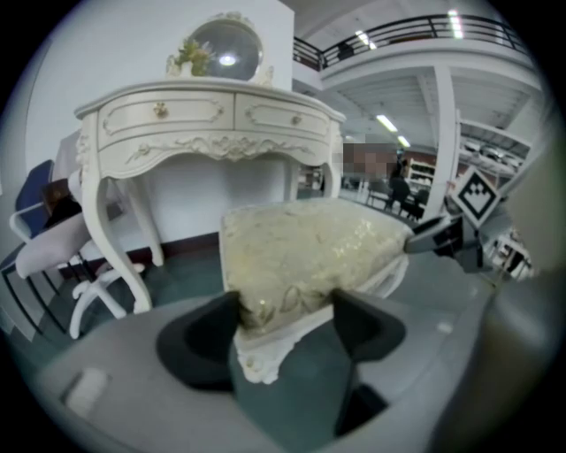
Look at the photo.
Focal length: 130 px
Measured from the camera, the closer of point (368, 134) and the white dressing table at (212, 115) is the white dressing table at (212, 115).
